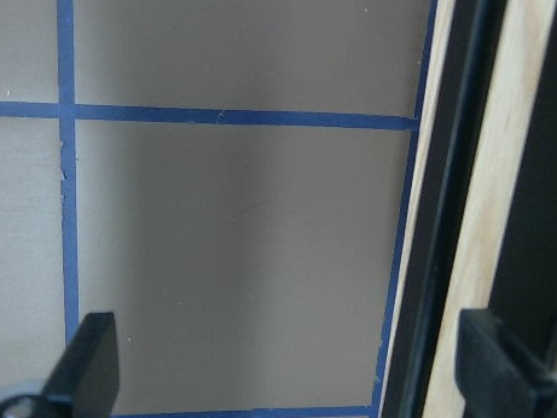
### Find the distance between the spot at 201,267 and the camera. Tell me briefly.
The spot at 201,267 has a depth from the camera of 406 millimetres.

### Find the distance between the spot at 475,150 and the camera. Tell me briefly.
The spot at 475,150 has a depth from the camera of 130 millimetres.

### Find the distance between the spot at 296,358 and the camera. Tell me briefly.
The spot at 296,358 has a depth from the camera of 444 millimetres.

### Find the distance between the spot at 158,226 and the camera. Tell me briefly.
The spot at 158,226 has a depth from the camera of 391 millimetres.

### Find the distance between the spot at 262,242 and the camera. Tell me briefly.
The spot at 262,242 has a depth from the camera of 408 millimetres.

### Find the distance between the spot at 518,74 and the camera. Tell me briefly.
The spot at 518,74 has a depth from the camera of 184 millimetres.

